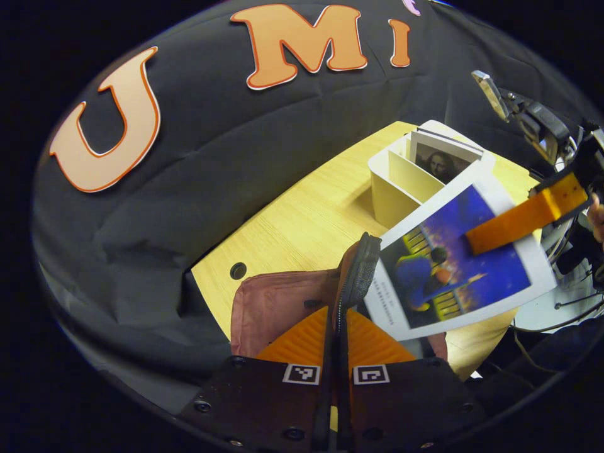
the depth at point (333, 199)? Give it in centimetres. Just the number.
59.8

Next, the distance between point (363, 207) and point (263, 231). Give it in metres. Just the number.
0.306

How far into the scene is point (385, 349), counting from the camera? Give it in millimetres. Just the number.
79

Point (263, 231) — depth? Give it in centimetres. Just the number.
59.7

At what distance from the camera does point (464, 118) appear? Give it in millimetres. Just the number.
724

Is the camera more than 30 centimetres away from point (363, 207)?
Yep

